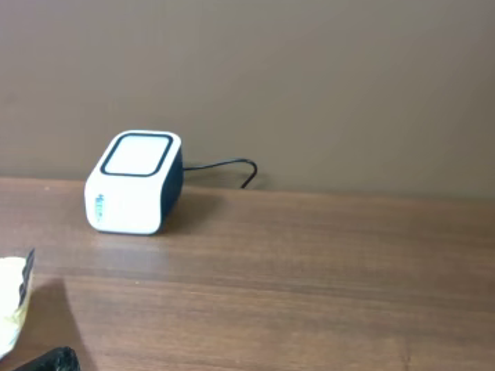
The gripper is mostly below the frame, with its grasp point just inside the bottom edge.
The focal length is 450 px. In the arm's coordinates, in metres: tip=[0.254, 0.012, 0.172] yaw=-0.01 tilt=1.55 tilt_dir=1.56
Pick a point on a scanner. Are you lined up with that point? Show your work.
Scanner: at (136, 183)
Spot straight below the gripper: below the picture
Error right in the picture ≈ -0.179 m
Error up in the picture ≈ 0.390 m
Picture right, in the arm's axes = (cos(yaw), sin(yaw)) = (cos(-0.01), sin(-0.01)) = (1.000, -0.010)
Picture up, in the arm's axes = (-sin(yaw), cos(yaw)) = (0.010, 1.000)
Move = error right · picture right + error up · picture up = -0.179 · (1.000, -0.010) + 0.390 · (0.010, 1.000) = (-0.175, 0.392) m
Goal = tip + move = (0.254, 0.012) + (-0.175, 0.392) = (0.079, 0.404) m
Distance to move = √((-0.175)² + 0.392²) = 0.429 m
Lined up (within 0.02 m)? 0.429 ≥ 0.02, so no
